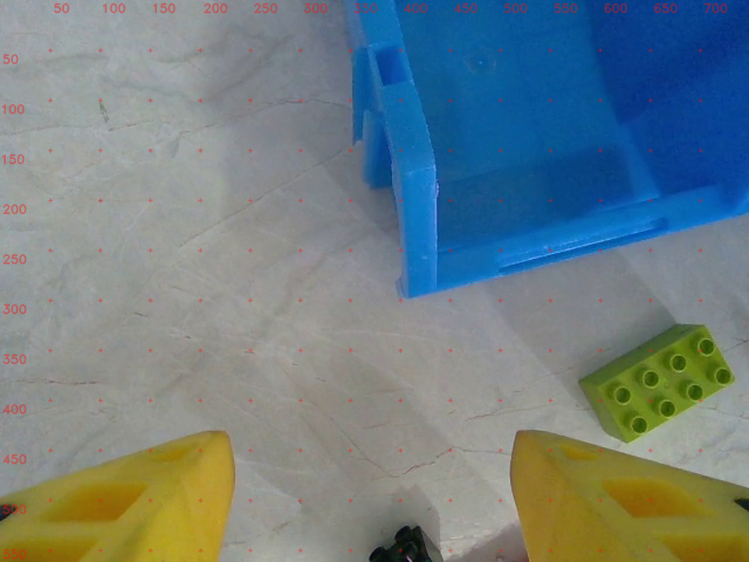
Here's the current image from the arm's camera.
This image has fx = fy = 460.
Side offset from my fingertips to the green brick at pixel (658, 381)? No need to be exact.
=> Around 14 centimetres right.
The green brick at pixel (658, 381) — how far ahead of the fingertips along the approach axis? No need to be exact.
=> Still 11 centimetres.
